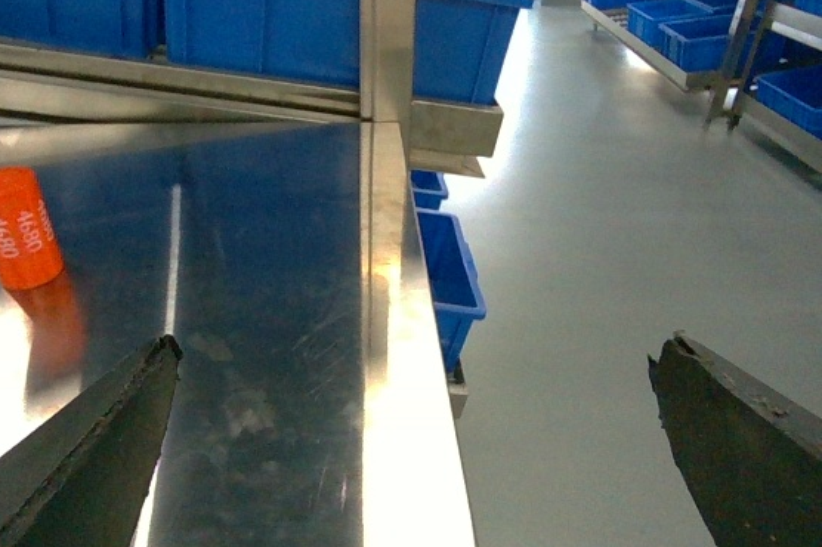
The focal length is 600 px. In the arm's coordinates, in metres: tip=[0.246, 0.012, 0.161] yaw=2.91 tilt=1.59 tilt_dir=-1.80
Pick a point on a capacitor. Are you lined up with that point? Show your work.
Capacitor: pixel (12, 229)
Where the gripper would land if lowered vertically: below the picture
Error right in the picture ≈ -0.264 m
Error up in the picture ≈ 0.290 m
Picture right, in the arm's axes = (cos(yaw), sin(yaw)) = (cos(2.91), sin(2.91)) = (-0.973, 0.230)
Picture up, in the arm's axes = (-sin(yaw), cos(yaw)) = (-0.230, -0.973)
Move = error right * picture right + error up * picture up = -0.264 * (-0.973, 0.230) + 0.290 * (-0.230, -0.973) = (0.190, -0.343) m
Target = tip + move = (0.246, 0.012) + (0.190, -0.343) = (0.436, -0.331) m
Length of the move = sqrt(0.190^2 + (-0.343)^2) = 0.392 m
Lined up (within 0.02 m)? 0.392 >= 0.02, so no
